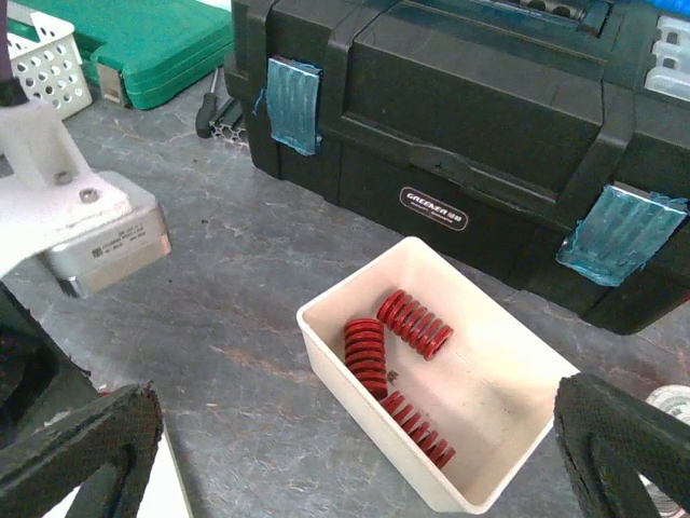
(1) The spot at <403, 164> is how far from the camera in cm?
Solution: 32.0
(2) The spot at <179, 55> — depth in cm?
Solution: 48.5
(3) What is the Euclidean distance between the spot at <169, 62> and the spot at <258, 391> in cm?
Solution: 39.1
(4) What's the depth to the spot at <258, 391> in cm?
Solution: 29.5
